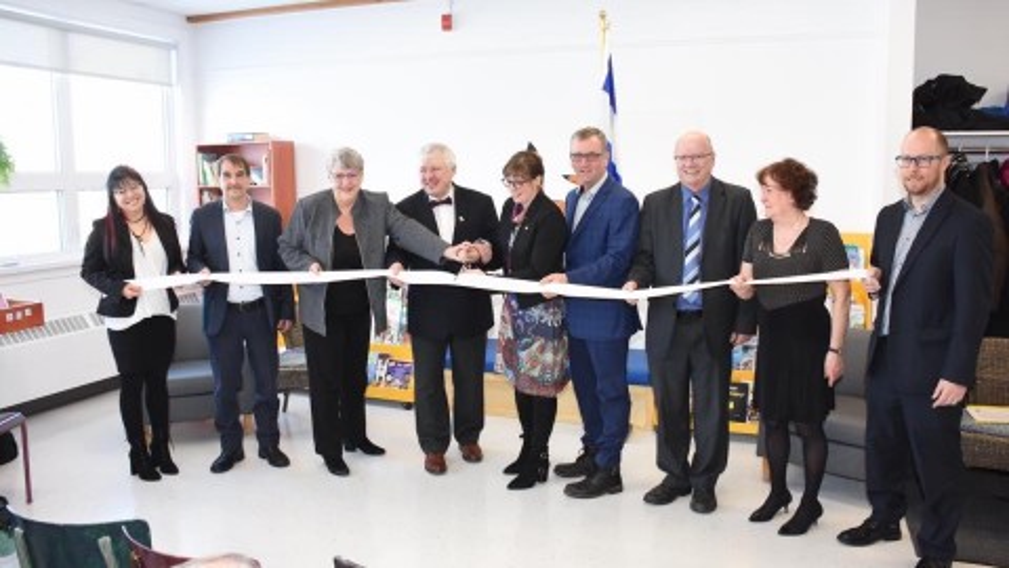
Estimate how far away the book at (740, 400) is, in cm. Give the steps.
Edges: (739, 382), (739, 422)
True size ≈ 24.7 cm
Size in the image = 422 − 382 = 40 px
Focal length ≈ 820 px
Depth = focal length × true size / size in the image = 820 × 24.7 / 40 = 506.4 cm
